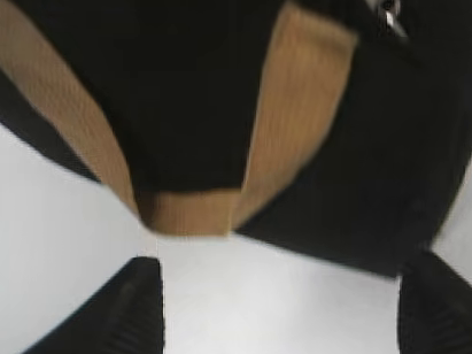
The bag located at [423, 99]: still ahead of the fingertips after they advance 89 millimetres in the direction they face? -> Yes
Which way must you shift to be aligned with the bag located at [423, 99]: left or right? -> Right
